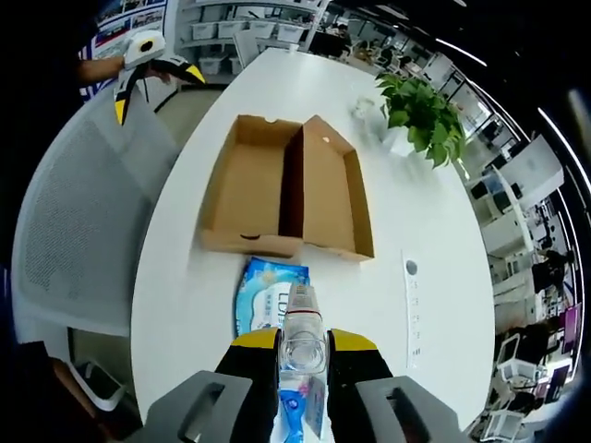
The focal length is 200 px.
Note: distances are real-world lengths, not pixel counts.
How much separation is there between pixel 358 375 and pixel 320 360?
0.122 ft

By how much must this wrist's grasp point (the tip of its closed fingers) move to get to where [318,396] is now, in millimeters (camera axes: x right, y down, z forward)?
(11, 193, 104)

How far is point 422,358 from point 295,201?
47.2 centimetres

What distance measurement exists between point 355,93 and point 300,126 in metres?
0.698

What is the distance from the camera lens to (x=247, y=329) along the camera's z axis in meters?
0.260

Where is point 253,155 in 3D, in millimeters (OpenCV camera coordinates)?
(-120, -198, 426)

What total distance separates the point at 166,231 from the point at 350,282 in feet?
1.230

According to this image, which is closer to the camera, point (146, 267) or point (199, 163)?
point (146, 267)

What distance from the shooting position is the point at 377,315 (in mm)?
360

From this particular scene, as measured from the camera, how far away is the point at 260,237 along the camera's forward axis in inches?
10.44

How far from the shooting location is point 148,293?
256 mm

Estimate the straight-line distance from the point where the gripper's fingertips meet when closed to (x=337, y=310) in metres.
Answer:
0.236

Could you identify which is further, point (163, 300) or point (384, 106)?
point (384, 106)

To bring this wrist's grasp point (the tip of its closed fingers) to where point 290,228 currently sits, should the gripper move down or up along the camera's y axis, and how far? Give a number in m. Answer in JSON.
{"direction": "up", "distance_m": 0.072}

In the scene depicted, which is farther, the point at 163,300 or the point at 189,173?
the point at 189,173

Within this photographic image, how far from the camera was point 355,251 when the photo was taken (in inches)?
15.32

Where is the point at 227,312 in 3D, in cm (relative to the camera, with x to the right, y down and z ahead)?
(-12.6, 12.4, 29.0)

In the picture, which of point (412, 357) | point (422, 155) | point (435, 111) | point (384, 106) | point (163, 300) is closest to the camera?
point (163, 300)

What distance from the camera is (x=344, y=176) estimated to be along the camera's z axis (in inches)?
17.84

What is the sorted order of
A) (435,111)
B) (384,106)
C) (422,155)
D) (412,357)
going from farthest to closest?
(422,155), (384,106), (435,111), (412,357)

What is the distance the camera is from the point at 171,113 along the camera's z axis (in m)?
1.412

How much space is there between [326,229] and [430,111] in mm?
486

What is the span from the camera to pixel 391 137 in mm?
564

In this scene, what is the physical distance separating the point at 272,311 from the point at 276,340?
0.200 meters

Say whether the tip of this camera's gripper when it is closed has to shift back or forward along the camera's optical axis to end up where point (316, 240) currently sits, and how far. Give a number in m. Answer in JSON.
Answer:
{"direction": "forward", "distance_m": 0.176}

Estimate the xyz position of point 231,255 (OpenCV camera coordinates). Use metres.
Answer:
(-0.128, 0.030, 0.329)

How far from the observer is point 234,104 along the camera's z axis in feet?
1.635
